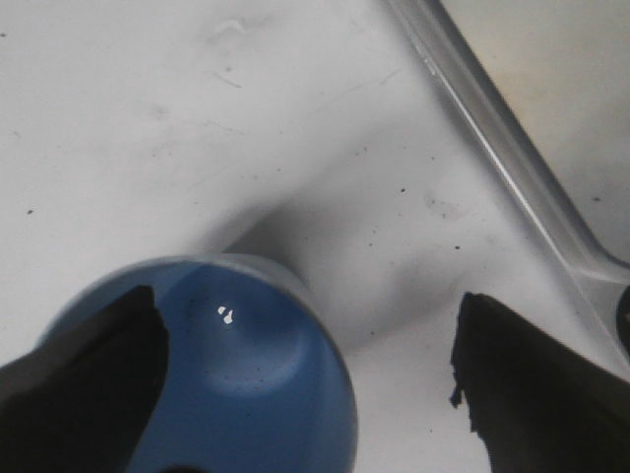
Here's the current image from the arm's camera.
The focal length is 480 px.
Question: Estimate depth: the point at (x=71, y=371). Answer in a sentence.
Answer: The point at (x=71, y=371) is at a depth of 7.5 cm.

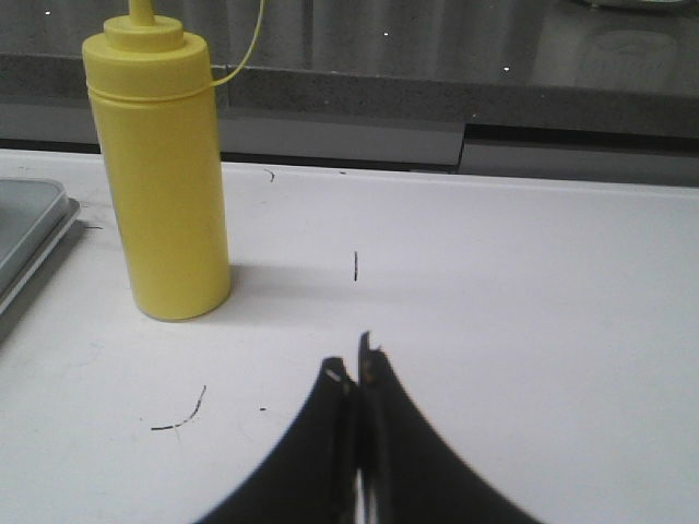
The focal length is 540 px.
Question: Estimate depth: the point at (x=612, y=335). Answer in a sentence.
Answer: The point at (x=612, y=335) is at a depth of 35.7 cm.

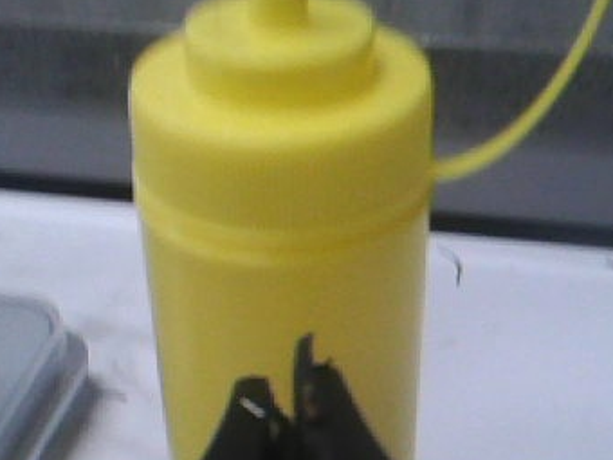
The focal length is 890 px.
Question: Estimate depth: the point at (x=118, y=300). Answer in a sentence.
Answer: The point at (x=118, y=300) is at a depth of 39.1 cm.

